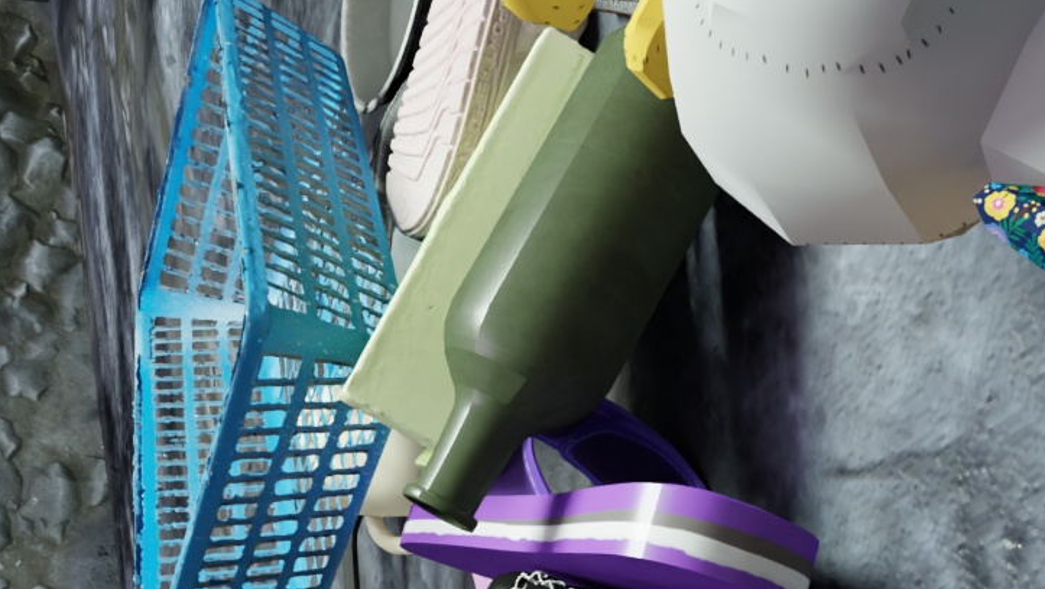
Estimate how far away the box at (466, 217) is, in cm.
58.6
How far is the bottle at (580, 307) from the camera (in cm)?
52.3
